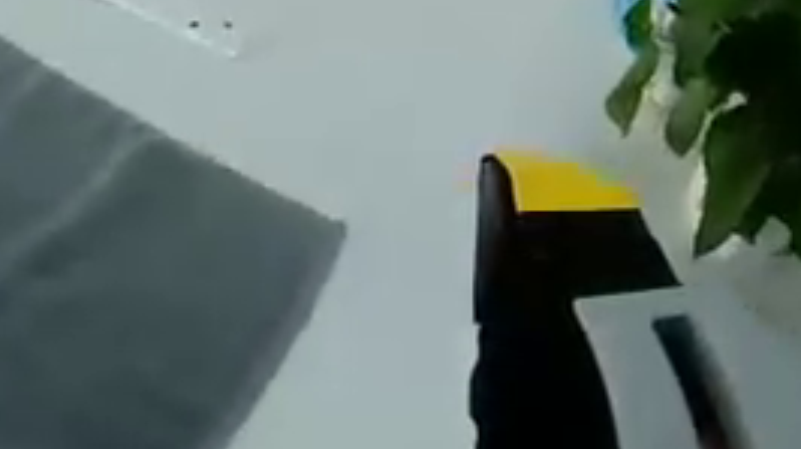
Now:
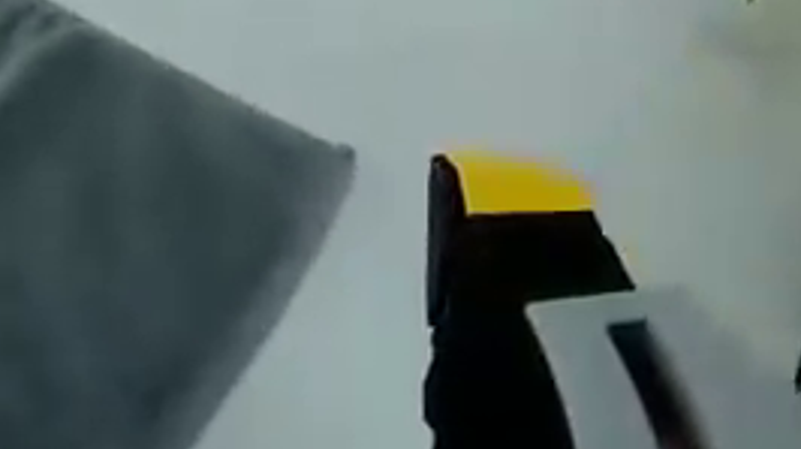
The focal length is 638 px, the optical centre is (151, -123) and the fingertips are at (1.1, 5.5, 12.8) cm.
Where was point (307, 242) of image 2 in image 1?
[306, 298]
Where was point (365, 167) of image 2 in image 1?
[354, 239]
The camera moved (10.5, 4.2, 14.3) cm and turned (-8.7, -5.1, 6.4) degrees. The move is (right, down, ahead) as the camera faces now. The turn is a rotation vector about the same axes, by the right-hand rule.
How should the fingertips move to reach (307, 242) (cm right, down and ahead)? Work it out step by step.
Same point in image 1: (306, 298)
Lens distortion: too large to triangulate
Depth by eye ≈ 22.3 cm
Right of the camera ≈ 6.3 cm
Down from the camera ≈ 14.9 cm
Offset = (right, down, depth) − fingertips = (6.3, 14.9, 22.3) − (1.1, 5.5, 12.8) = (5.2, 9.4, 9.5) cm
Is that point where the fingertips would close? no
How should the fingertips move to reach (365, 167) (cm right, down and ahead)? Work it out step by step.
Same point in image 1: (354, 239)
Lens distortion: too large to triangulate
Depth by eye ≈ 25.1 cm
Right of the camera ≈ 9.5 cm
Down from the camera ≈ 12.9 cm
Offset = (right, down, depth) − fingertips = (9.5, 12.9, 25.1) − (1.1, 5.5, 12.8) = (8.4, 7.4, 12.3) cm
Is that point where the fingertips would close? no
